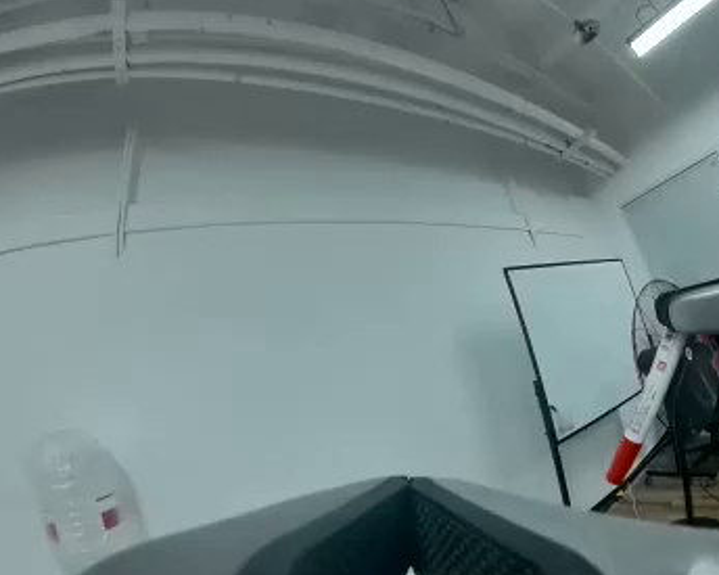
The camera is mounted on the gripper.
Please tell me the depth of the spot at 299,57 as seen from the camera. Answer in meters. Answer: 1.29 metres
Please tell me the depth of the spot at 235,195 as seen from the camera. Answer in meters. Answer: 1.43 metres
Please tell me the depth of the spot at 416,216 as seen from the camera. Answer in meters. Answer: 1.76 metres
Please tell me the depth of the spot at 350,341 as seen from the camera. Answer in meters. Answer: 1.35 metres
Please tell me the depth of the spot at 580,289 as seen from the camera. Answer in meters. Answer: 1.54 metres
Please tell me the depth of the spot at 295,479 as seen from the camera. Answer in meters. Answer: 1.06 metres
Is the spot at 193,155 at less than 3 metres from the camera? Reply YES or NO. Answer: YES
If you stretched a string from the spot at 235,195 straight to the spot at 193,155, how long would it be? Answer in meters. Answer: 0.32 metres
